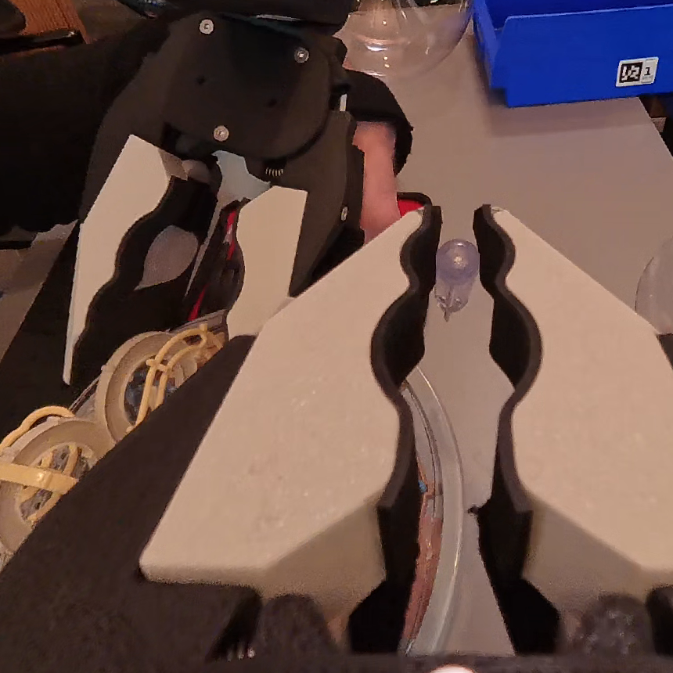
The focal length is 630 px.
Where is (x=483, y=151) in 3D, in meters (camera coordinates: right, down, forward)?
(0.146, -0.185, 0.581)

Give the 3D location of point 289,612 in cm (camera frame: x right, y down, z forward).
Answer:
(-0.3, 2.5, 6.4)

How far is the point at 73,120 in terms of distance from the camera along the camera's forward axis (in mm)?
434

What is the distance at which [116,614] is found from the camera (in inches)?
2.66

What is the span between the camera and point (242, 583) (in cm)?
6.8

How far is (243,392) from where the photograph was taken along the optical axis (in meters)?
0.089

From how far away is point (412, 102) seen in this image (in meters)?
0.655

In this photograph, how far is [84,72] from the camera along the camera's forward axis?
16.65 inches

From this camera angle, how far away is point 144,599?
68mm

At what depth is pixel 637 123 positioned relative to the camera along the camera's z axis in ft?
1.873

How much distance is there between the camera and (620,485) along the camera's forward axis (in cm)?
6.9
